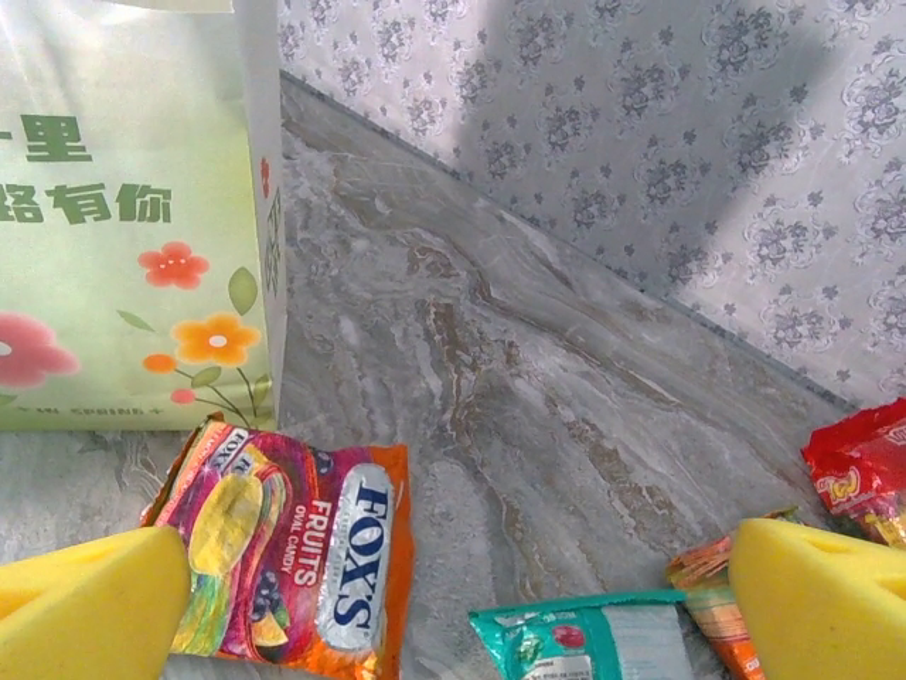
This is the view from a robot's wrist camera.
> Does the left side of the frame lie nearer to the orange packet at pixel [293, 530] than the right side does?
yes
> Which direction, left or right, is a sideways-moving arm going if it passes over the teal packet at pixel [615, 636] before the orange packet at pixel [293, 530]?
left
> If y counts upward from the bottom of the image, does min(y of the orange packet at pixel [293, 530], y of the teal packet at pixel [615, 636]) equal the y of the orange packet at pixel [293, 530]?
no
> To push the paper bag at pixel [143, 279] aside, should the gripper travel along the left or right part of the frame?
left
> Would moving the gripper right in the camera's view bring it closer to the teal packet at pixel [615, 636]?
yes
